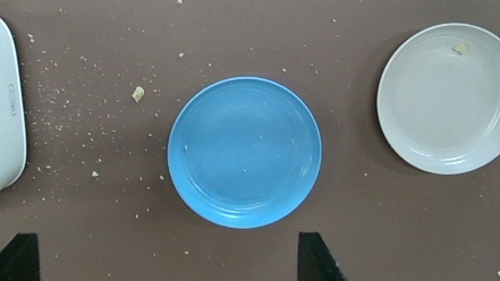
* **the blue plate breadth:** 0.198 m
